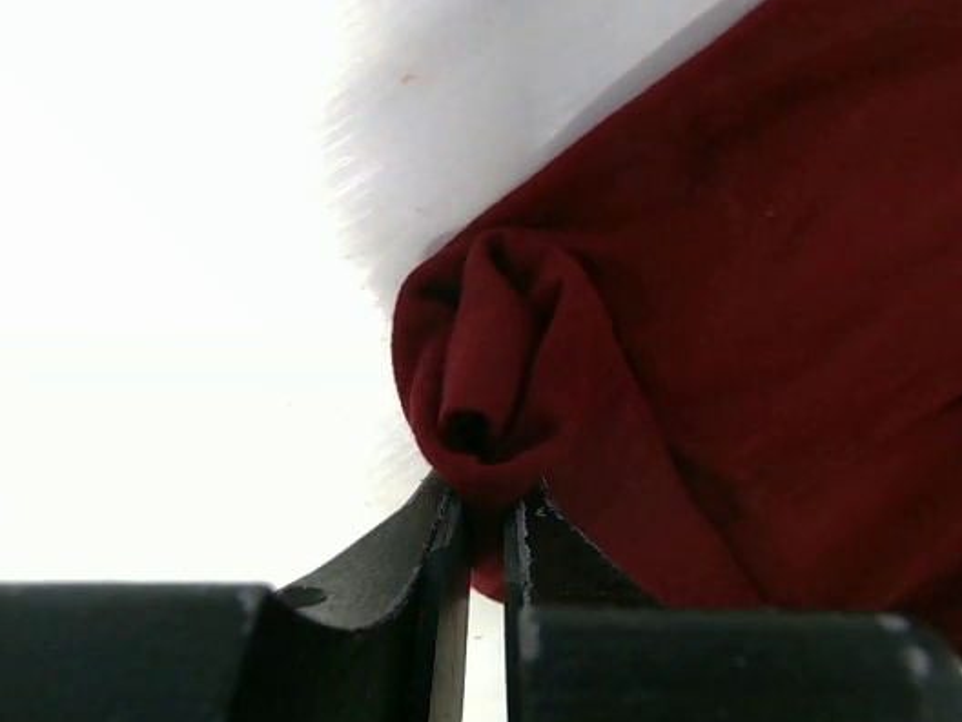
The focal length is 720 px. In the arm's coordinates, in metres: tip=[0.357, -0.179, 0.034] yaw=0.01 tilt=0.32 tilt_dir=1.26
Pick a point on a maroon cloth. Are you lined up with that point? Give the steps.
Maroon cloth: pixel (786, 327)
Going straight down, the gripper lands at: (488, 406)
Gap right in the picture ≈ 0.067 m
Gap up in the picture ≈ 0.020 m
Picture right, in the arm's axes = (cos(yaw), sin(yaw)) = (cos(0.01), sin(0.01)) = (1.000, 0.010)
Picture up, in the arm's axes = (-sin(yaw), cos(yaw)) = (-0.010, 1.000)
Move = gap right × picture right + gap up × picture up = 0.067 × (1.000, 0.010) + 0.020 × (-0.010, 1.000) = (0.067, 0.021) m
New position = tip + move = (0.357, -0.179) + (0.067, 0.021) = (0.424, -0.158) m
Distance to move = √(0.067² + 0.021²) = 0.070 m
Lined up (within 0.02 m)? 0.070 ≥ 0.02, so no
